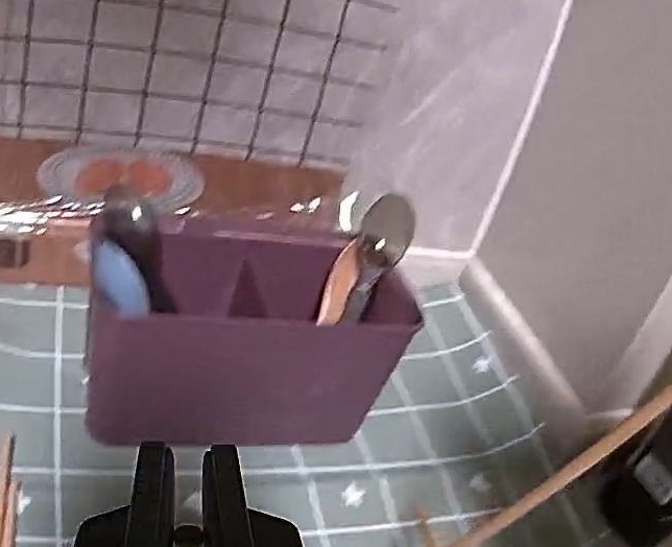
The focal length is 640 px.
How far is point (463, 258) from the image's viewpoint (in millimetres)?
578

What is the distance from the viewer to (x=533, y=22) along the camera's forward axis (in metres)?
0.47

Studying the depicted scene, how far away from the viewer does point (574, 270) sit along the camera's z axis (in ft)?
1.53

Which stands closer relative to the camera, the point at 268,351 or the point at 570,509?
the point at 268,351

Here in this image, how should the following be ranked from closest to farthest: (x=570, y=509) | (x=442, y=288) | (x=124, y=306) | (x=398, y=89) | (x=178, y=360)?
(x=124, y=306), (x=178, y=360), (x=570, y=509), (x=398, y=89), (x=442, y=288)

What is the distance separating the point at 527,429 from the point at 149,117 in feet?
1.15

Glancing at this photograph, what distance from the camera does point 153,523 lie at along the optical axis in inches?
3.59

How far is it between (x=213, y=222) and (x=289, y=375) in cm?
10.7

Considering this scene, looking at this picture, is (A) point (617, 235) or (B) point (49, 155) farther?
(A) point (617, 235)

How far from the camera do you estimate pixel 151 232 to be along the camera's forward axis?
360 mm

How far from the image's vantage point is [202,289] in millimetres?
389

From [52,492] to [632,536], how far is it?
1.322ft

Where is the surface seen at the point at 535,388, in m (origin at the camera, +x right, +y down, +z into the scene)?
(0.156, 0.085, 0.473)

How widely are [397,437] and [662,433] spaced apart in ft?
0.64

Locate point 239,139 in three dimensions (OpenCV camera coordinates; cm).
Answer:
(-6.6, -9.5, 44.4)

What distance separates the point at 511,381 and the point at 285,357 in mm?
222

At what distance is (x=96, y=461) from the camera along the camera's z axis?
33.9 cm

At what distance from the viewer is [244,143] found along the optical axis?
17.63 inches

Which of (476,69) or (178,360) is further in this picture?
(476,69)

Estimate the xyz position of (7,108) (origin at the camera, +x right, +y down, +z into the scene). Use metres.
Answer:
(-0.209, -0.111, 0.369)

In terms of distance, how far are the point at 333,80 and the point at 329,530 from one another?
29.7cm

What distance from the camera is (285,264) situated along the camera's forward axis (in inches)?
15.93

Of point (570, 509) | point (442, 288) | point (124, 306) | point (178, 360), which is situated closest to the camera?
point (124, 306)
